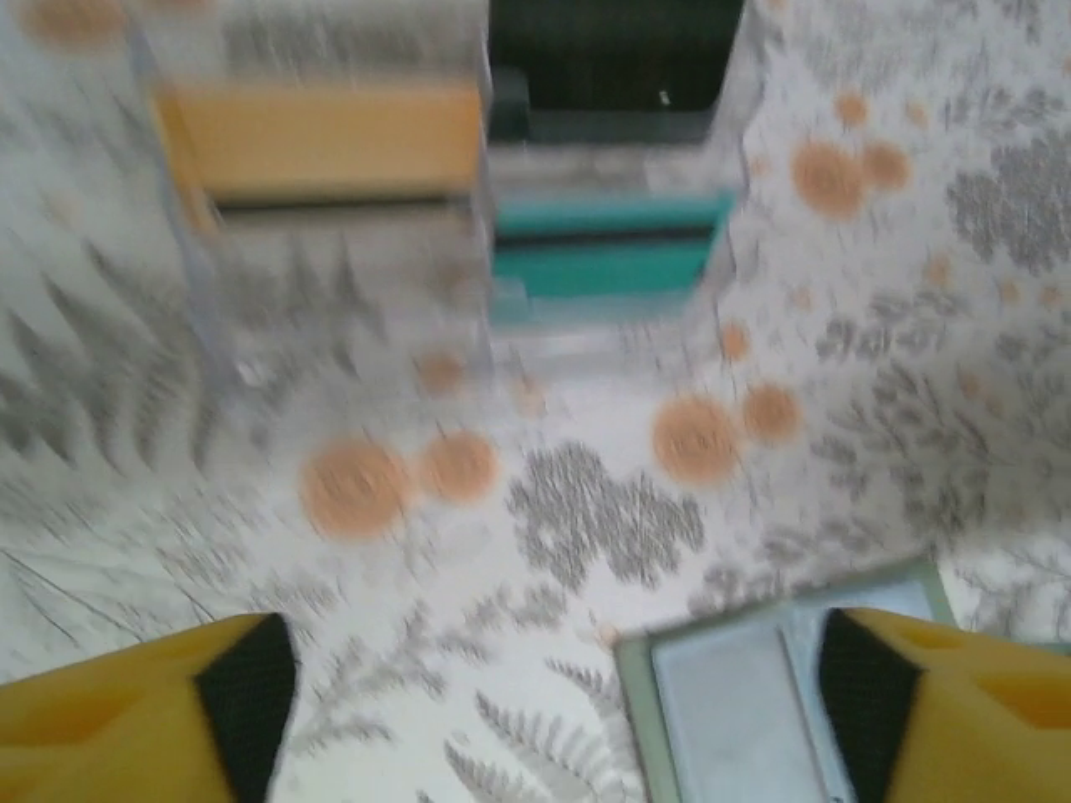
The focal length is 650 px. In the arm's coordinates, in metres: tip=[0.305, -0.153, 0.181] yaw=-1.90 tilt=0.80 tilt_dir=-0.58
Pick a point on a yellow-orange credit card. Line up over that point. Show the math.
Yellow-orange credit card: pixel (320, 143)
Spot straight below the gripper: (446, 626)
Gap right in the picture ≈ -0.051 m
Gap up in the picture ≈ 0.144 m
Picture right, in the arm's axes = (cos(yaw), sin(yaw)) = (cos(-1.90), sin(-1.90)) = (-0.323, -0.946)
Picture up, in the arm's axes = (-sin(yaw), cos(yaw)) = (0.946, -0.323)
Move = gap right × picture right + gap up × picture up = -0.051 × (-0.323, -0.946) + 0.144 × (0.946, -0.323) = (0.153, 0.002) m
Target = tip + move = (0.305, -0.153) + (0.153, 0.002) = (0.458, -0.151) m
Distance to move = √(0.153² + 0.002²) = 0.153 m
Lined up already (within 0.02 m)? 0.153 ≥ 0.02, so no
